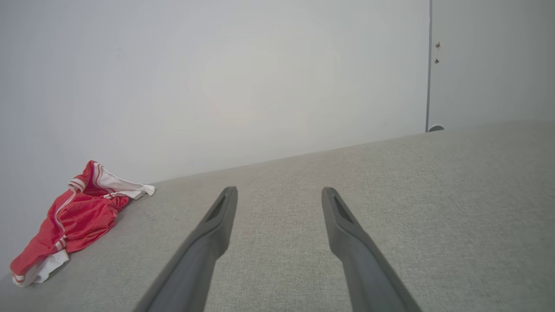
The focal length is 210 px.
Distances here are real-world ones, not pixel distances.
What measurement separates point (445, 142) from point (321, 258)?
28.8 centimetres

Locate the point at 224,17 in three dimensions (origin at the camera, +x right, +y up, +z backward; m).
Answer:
(-0.125, 0.328, -0.505)

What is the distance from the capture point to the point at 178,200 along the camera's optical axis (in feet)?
1.332

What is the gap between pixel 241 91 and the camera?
57.8 centimetres

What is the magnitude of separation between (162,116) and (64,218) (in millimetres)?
357

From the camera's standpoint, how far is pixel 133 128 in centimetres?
66.6

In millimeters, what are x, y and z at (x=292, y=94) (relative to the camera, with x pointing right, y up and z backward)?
(40, 160, -568)

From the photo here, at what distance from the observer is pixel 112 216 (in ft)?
1.272

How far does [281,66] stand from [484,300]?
53.1 cm

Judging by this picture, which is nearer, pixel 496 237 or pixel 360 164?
pixel 496 237

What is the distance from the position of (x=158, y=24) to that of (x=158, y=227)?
491 mm

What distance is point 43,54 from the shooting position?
23.23 inches

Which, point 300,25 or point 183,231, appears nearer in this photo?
point 183,231

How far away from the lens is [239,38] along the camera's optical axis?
522mm

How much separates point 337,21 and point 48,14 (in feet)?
2.505

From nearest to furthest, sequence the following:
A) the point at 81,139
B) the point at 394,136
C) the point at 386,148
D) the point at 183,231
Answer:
the point at 183,231 < the point at 386,148 < the point at 394,136 < the point at 81,139

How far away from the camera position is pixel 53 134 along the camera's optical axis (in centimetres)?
71.2

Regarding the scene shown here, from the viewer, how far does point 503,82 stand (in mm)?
525

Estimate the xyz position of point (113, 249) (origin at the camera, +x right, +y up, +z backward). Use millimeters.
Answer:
(-255, -147, -328)

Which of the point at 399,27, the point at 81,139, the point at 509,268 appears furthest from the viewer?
the point at 81,139

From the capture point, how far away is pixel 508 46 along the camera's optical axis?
0.486 m

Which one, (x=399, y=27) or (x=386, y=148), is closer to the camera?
(x=386, y=148)
